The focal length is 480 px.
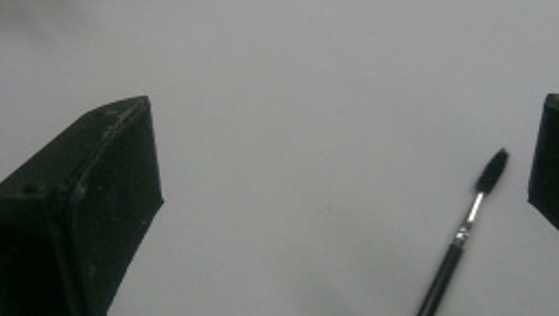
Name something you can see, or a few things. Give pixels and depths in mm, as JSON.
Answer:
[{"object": "white table sheet", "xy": [319, 38], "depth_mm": 286}, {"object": "thin black paintbrush", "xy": [444, 273], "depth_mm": 177}]

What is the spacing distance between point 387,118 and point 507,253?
8.6cm

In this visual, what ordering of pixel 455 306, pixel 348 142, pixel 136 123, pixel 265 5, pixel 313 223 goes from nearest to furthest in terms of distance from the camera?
pixel 136 123
pixel 455 306
pixel 313 223
pixel 348 142
pixel 265 5

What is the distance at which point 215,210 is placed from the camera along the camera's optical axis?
21.7 cm

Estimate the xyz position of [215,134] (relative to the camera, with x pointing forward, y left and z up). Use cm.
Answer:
(24.9, 3.3, 1.3)

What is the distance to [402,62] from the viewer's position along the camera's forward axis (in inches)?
10.20

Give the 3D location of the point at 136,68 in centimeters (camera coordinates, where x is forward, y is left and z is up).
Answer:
(29.7, 8.8, 5.6)

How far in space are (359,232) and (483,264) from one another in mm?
50

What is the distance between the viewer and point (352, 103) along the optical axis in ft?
0.804

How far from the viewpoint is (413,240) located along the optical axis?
18.9cm

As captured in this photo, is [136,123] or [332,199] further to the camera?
[332,199]

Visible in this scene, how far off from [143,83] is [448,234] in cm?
19.3

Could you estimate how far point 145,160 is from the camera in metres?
0.094

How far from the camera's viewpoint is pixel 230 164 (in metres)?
0.233

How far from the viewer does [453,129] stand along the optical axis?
22.2cm

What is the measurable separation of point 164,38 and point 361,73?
5.36 inches

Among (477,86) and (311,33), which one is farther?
(311,33)

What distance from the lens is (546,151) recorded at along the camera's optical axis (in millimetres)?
92
